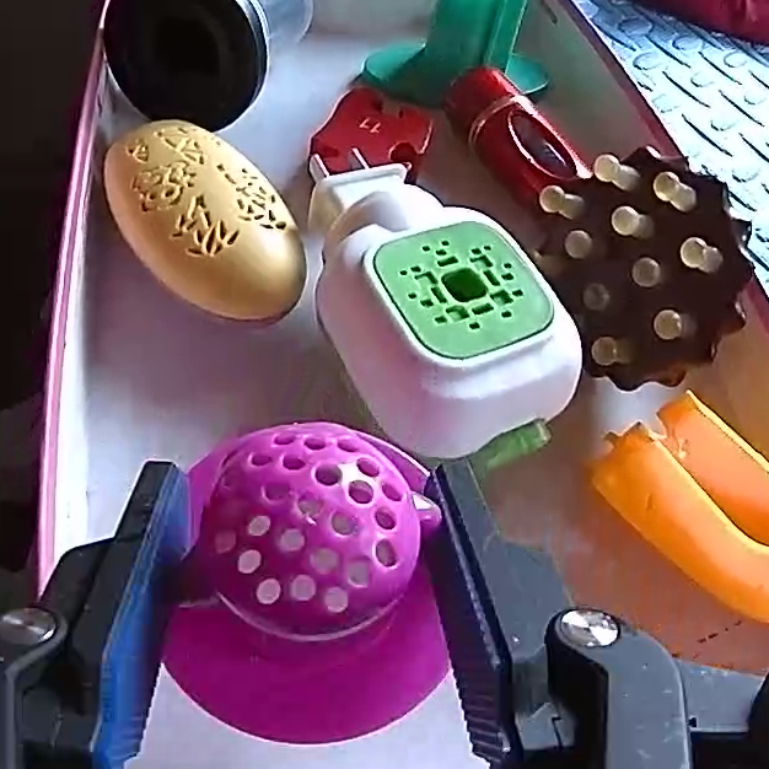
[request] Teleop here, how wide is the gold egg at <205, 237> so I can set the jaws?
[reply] approximately 4.1 centimetres
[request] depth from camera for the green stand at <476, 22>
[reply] approximately 25.2 centimetres
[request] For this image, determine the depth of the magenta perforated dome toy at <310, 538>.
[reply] approximately 9.9 centimetres
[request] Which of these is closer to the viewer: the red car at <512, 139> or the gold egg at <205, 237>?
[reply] the gold egg
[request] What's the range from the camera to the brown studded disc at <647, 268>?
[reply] approximately 17.2 centimetres
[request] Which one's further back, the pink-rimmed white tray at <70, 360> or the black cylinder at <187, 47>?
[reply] the black cylinder
